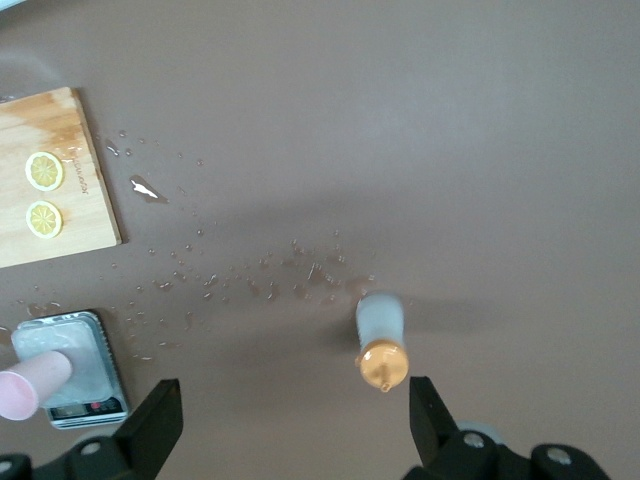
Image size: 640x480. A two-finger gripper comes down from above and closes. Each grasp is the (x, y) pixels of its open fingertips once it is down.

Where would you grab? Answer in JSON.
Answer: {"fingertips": [[348, 357], [415, 354]]}

